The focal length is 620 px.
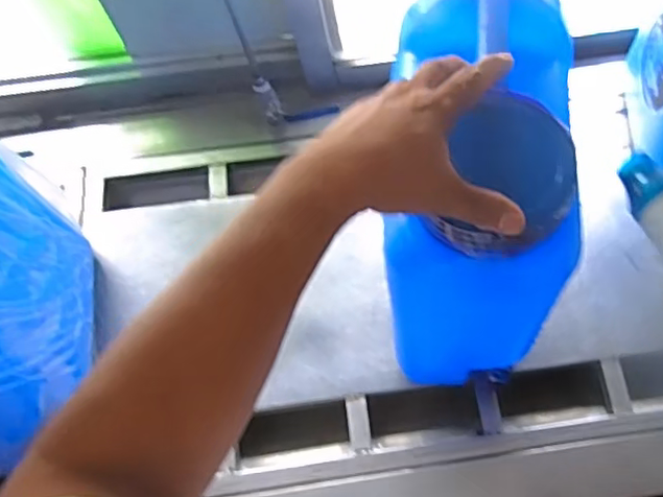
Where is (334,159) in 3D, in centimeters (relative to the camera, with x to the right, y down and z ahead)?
(0.4, -5.1, 36.7)

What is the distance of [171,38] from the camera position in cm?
108.3

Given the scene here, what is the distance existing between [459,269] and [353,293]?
0.40 meters

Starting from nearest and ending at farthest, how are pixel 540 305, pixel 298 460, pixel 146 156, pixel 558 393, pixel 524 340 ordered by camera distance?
pixel 540 305, pixel 524 340, pixel 298 460, pixel 558 393, pixel 146 156

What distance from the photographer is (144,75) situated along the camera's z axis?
113.2 centimetres

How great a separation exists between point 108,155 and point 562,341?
771mm

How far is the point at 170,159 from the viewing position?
108.3 cm

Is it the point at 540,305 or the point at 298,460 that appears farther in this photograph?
the point at 298,460

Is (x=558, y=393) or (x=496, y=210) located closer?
(x=496, y=210)

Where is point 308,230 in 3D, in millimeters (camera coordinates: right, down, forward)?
(-11, -10, 363)

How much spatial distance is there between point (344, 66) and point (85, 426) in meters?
0.83

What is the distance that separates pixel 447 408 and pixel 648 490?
29.7 centimetres

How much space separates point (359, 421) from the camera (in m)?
0.81

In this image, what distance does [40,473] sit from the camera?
1.037 ft

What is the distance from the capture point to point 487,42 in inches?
20.21

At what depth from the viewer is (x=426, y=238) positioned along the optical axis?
484mm

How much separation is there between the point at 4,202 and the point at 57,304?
0.13 meters

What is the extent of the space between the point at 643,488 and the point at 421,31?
0.64m

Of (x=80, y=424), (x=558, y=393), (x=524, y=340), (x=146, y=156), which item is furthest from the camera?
(x=146, y=156)

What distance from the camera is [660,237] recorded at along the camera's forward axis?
0.39 meters

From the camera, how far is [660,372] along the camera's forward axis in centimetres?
82.3

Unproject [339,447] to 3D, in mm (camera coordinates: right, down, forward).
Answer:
(13, 267, 826)

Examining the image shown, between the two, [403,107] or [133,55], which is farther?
[133,55]
